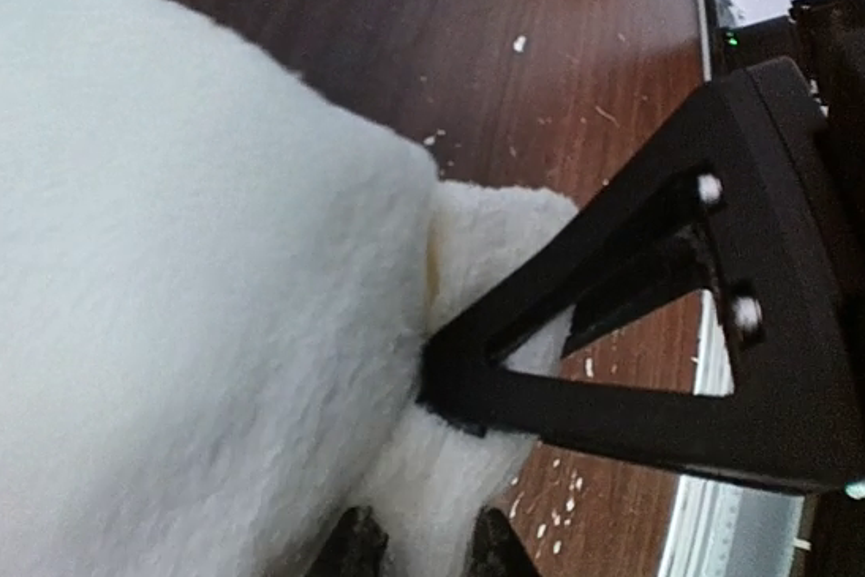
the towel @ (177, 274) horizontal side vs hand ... left
